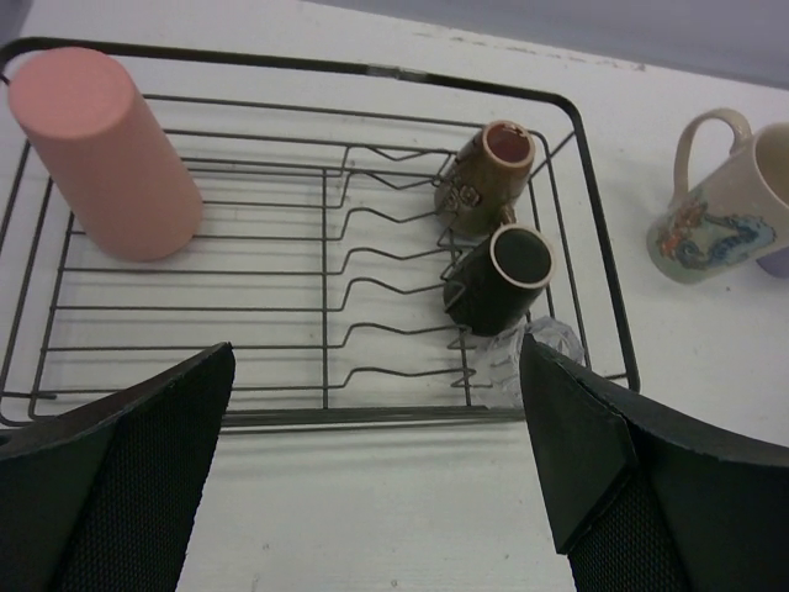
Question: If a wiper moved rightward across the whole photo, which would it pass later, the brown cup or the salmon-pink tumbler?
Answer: the brown cup

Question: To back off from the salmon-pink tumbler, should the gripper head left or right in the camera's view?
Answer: right

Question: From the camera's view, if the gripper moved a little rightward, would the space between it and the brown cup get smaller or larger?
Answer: smaller

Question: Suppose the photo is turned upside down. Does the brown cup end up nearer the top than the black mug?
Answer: no

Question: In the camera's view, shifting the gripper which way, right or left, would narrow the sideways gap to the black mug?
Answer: right

